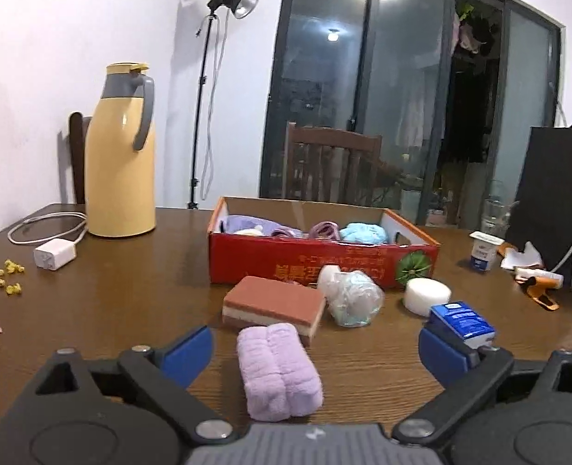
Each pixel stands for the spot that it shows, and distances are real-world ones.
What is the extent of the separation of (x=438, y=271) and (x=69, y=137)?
0.937 m

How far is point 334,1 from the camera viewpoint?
1.910m

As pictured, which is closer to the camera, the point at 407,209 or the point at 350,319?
the point at 350,319

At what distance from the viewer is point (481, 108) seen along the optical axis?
2905mm

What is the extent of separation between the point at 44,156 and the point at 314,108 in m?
1.740

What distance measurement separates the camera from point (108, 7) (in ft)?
2.821

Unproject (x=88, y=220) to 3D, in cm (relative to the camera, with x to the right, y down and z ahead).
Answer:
(-37.3, -2.6, 57.5)

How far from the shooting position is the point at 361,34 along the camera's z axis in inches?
78.56

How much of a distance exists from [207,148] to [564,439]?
2102 mm

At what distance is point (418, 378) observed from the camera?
295 millimetres

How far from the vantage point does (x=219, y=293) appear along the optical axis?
0.432 metres

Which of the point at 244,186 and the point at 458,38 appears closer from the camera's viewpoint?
the point at 244,186

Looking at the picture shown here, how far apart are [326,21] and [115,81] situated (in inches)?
74.79

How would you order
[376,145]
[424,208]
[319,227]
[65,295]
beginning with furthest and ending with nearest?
1. [424,208]
2. [376,145]
3. [319,227]
4. [65,295]

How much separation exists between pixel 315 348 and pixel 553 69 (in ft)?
10.376

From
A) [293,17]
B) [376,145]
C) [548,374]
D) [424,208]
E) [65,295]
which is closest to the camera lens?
[548,374]

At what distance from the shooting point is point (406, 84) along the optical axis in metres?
2.125

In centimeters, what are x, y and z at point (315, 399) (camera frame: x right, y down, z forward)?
(1.9, 12.0, 22.9)

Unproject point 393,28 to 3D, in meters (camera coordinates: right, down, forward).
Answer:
(0.696, -1.400, 1.986)

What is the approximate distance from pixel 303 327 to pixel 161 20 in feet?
5.698

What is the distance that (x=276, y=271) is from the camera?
0.453 metres

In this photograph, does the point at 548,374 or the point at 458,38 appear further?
the point at 458,38

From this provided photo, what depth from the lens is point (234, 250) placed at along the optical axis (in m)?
0.438
